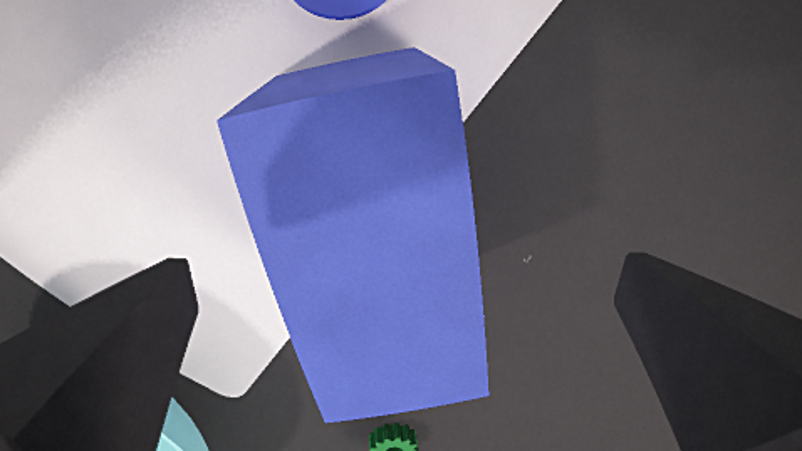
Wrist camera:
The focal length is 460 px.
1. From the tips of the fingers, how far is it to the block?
2.4 centimetres
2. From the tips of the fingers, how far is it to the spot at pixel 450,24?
11.7 centimetres
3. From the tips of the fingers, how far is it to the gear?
19.9 centimetres
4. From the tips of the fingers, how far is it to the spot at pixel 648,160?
16.6 centimetres
